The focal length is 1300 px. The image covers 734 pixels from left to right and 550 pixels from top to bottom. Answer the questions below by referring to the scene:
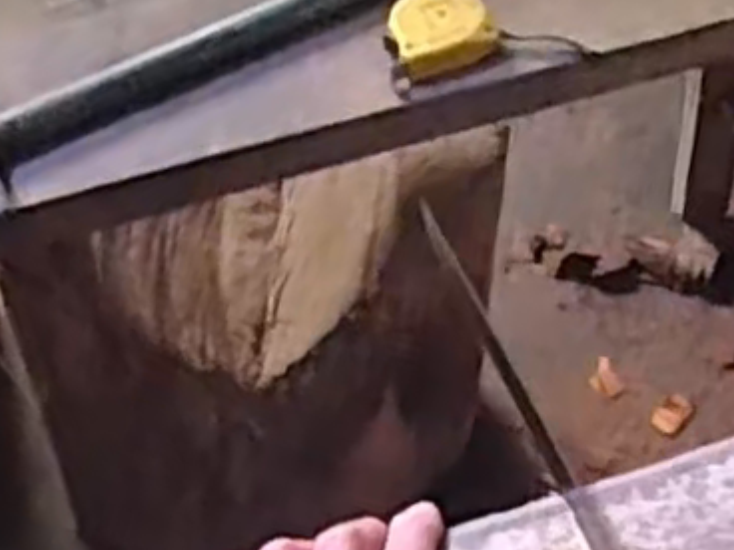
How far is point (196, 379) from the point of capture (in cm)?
88.1

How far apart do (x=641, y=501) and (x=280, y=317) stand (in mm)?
431

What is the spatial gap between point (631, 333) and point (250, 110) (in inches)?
22.95

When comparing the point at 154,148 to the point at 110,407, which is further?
the point at 110,407

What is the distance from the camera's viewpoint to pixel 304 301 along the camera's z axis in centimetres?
89.3

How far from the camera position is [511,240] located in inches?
52.01

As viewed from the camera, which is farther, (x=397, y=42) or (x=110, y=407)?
(x=110, y=407)

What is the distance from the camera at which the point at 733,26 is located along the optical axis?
76.4cm

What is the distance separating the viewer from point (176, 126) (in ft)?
2.418

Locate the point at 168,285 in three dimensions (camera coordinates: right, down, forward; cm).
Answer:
(-13.0, 0.7, 86.7)

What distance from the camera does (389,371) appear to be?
0.908 m

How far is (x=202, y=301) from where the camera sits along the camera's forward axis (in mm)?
888

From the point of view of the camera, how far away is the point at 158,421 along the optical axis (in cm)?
93.1

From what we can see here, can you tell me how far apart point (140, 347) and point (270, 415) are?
0.381ft

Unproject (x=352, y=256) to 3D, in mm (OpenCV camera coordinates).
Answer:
(-10, -13, 870)

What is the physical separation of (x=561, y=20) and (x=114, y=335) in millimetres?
343

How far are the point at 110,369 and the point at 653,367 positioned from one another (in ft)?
1.712

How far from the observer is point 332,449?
967 millimetres

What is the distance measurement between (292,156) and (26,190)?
144 mm

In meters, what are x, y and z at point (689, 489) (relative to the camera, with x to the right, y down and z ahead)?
(0.129, 0.086, 0.512)
